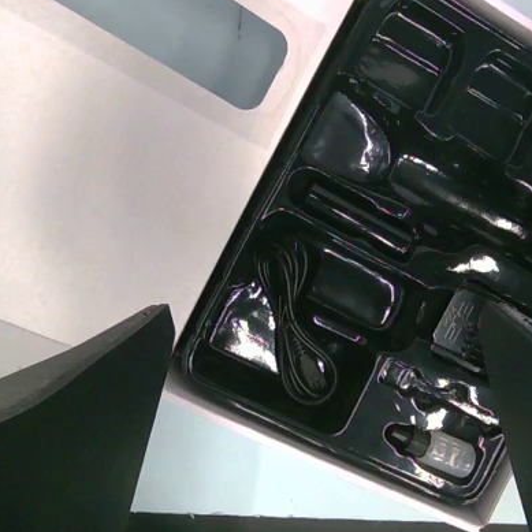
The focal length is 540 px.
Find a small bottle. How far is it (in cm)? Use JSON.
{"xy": [439, 451], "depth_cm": 31.4}
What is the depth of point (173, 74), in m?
0.257
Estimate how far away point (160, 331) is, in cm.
14.1
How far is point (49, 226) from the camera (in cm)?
25.0
